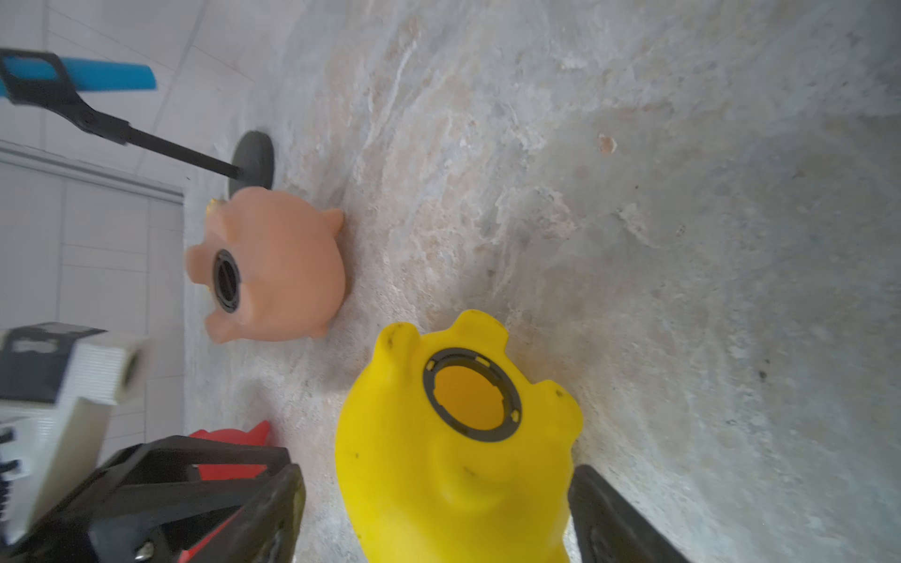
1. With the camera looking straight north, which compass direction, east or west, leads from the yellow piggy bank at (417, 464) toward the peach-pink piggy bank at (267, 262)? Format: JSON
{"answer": "west"}
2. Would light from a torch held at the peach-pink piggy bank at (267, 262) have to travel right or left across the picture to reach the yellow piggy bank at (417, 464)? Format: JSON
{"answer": "right"}
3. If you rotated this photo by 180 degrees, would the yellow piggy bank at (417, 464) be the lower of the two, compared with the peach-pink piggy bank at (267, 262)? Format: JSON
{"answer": "no"}
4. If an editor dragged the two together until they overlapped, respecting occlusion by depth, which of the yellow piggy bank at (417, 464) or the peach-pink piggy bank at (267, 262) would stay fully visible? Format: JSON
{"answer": "the yellow piggy bank"}
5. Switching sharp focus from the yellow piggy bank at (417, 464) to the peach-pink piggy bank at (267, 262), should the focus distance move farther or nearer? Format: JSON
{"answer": "farther"}
